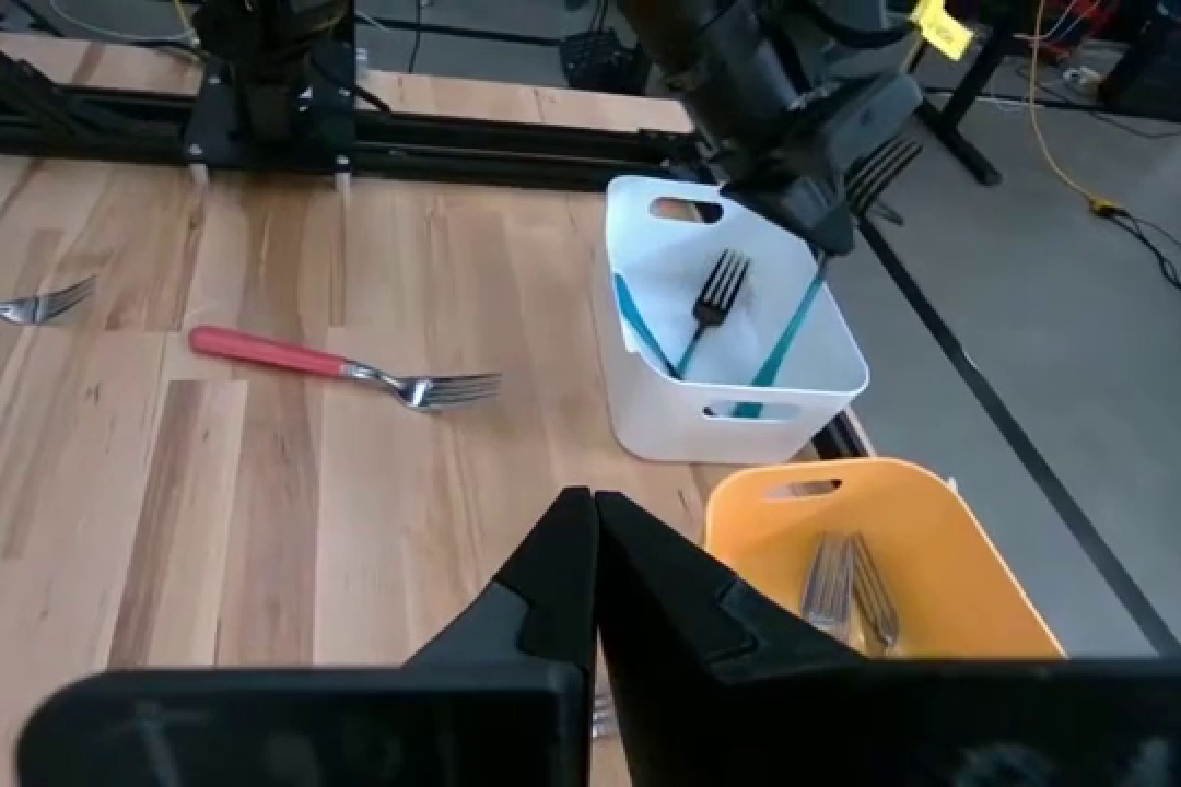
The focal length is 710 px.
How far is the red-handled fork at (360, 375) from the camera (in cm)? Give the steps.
Actual size ≈ 18.4 cm
Opposite edges: (191, 347), (489, 397)
Size in the image = sqrt((489 - 191)^2 + (397 - 347)^2) = 302 px
Depth = focal length * actual size / size in the image = 710 * 18.4 / 302 = 43.3 cm
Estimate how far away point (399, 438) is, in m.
0.420
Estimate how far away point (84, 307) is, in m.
0.439
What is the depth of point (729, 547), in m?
0.390
